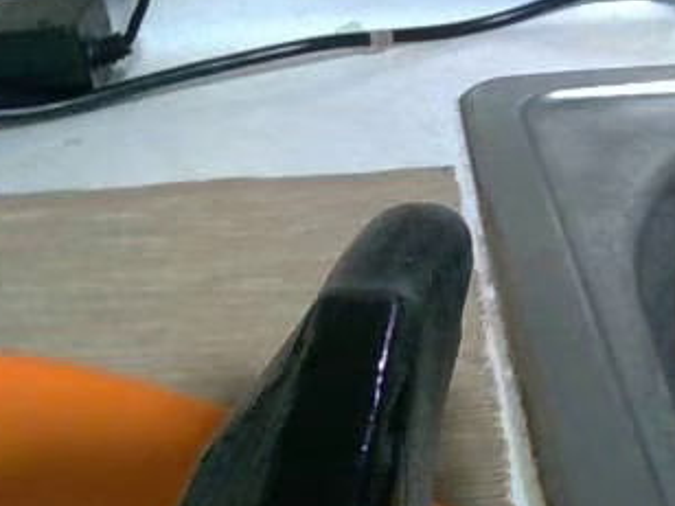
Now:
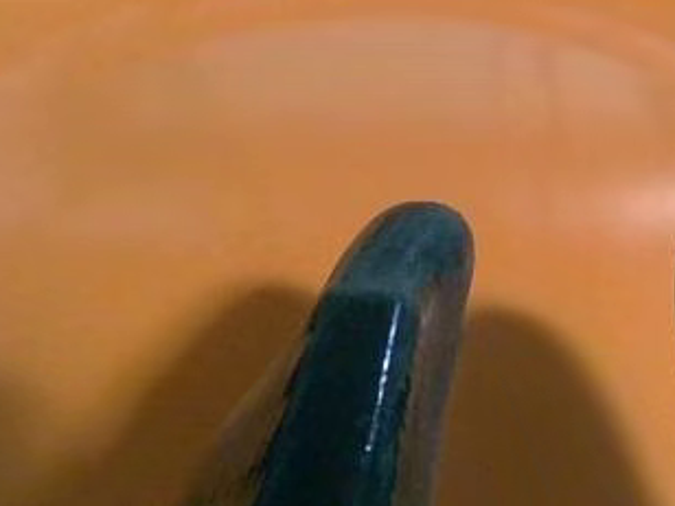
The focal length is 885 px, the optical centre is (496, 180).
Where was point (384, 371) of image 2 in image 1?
on the gripper
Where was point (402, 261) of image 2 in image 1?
on the gripper
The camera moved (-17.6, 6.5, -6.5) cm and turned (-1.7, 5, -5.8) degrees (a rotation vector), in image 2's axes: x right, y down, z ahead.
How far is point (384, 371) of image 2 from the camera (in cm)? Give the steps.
Match in image 1: it moves with the camera, so can't triangulate
Depth by eye ≈ 6.6 cm
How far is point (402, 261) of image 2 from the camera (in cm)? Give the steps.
Match in image 1: it moves with the camera, so can't triangulate
Depth by eye ≈ 8.1 cm
